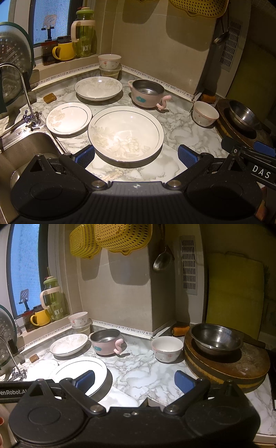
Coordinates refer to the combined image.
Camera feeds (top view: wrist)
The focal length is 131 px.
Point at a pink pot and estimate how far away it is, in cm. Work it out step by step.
Position in the image: (147, 94)
Edges: (131, 91), (171, 97)
Apparent span = √((171 − 131)² + (97 − 91)²) = 40 px
Physical span ≈ 14.4 cm
Depth = focal length × physical span ÷ apparent span = 131 × 14.4 ÷ 40 = 47.2 cm
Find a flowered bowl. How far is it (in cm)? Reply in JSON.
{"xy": [109, 61], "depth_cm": 53.7}
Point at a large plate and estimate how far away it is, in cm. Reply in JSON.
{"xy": [126, 132], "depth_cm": 36.6}
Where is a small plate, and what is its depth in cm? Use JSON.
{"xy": [69, 118], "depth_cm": 38.3}
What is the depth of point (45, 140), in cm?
36.0
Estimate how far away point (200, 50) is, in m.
0.384
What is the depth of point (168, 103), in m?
0.546
